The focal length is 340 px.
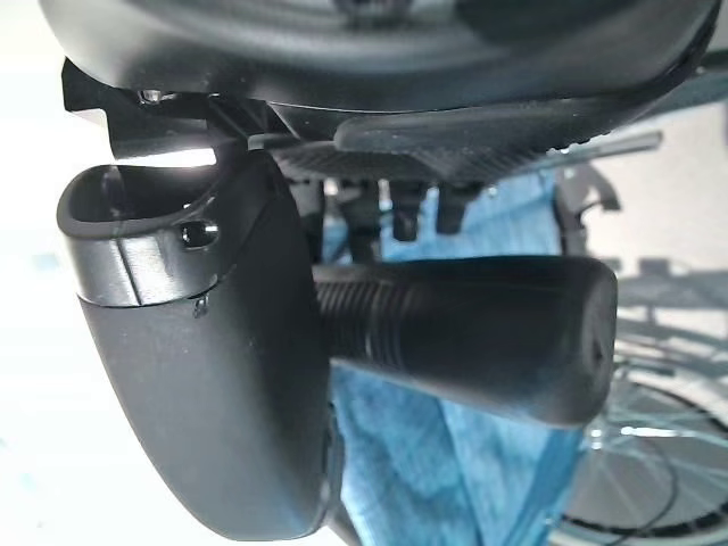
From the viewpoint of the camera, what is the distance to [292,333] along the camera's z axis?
75 mm

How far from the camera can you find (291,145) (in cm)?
8.3

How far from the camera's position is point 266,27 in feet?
0.142

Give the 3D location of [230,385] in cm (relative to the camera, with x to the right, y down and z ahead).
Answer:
(-2.4, 1.8, 6.3)

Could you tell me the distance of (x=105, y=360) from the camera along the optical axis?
2.42 inches

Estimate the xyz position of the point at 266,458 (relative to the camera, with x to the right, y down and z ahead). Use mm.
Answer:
(-20, 36, 71)

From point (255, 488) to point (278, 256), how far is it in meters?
0.050

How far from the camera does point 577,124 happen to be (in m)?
0.061

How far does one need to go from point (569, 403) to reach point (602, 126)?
5.4cm

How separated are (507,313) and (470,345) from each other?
11 mm

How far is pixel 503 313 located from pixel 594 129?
0.040 m

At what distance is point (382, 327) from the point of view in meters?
0.092

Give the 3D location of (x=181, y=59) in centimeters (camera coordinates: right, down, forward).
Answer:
(-2.4, -3.0, 4.6)

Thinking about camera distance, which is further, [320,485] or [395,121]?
[320,485]

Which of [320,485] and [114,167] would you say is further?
[320,485]

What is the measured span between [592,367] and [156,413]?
0.088m

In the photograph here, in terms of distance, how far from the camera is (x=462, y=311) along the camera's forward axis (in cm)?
8.4

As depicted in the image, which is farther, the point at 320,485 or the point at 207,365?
the point at 320,485

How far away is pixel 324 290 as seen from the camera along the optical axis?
4.22 inches

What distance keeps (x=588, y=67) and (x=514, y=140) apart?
17 millimetres

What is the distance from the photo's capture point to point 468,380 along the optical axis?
0.080 meters
